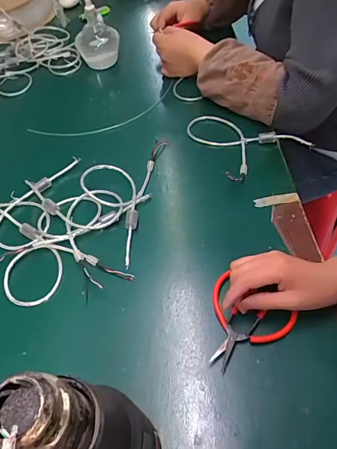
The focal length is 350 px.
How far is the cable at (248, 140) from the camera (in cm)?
58.2
